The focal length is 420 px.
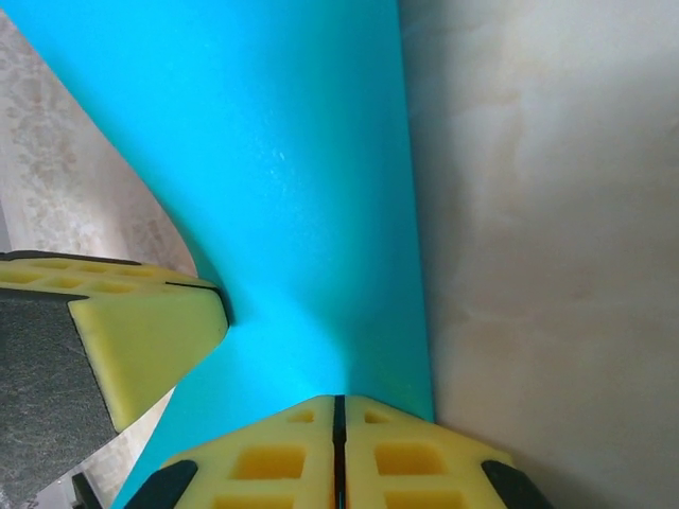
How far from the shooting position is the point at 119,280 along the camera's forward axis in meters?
0.12

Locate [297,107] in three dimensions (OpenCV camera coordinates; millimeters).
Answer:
(-8, -29, 79)

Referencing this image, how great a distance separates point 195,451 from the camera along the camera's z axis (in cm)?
6.6

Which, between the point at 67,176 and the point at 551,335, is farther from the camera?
the point at 67,176

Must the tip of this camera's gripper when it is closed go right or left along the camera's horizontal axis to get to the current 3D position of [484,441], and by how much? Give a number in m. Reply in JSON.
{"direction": "right", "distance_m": 0.024}

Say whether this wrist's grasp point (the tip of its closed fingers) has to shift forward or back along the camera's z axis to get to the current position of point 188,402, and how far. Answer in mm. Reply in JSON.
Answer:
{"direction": "forward", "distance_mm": 65}

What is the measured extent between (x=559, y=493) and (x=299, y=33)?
0.09m

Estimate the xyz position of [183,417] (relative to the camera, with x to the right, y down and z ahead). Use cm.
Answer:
(-6.1, 6.2, 16.2)

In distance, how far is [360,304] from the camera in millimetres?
84

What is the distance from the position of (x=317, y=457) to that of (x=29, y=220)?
0.43 metres

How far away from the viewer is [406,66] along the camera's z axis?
0.223ft

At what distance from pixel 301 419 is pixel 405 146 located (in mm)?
53

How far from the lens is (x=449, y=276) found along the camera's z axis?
2.77 inches

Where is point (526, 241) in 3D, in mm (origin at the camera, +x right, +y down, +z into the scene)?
(27, -3, 60)

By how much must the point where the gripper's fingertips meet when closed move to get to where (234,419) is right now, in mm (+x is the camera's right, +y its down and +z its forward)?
(-35, 18, 45)

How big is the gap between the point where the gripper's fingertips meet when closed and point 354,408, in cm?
1.3

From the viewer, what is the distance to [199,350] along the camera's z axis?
0.12 m

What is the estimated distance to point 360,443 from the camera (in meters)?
0.07

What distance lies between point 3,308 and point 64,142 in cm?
18.2

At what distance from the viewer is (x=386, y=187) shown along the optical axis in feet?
0.24

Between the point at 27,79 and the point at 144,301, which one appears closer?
the point at 144,301

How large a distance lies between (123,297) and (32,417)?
1.35 inches

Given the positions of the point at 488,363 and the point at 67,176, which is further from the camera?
the point at 67,176

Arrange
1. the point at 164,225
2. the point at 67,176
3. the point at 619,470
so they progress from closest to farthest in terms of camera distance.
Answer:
the point at 619,470, the point at 164,225, the point at 67,176

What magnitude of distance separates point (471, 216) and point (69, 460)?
11.0 centimetres

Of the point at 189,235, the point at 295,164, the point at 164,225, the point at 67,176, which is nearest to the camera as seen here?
the point at 295,164

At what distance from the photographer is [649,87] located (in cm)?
4.6
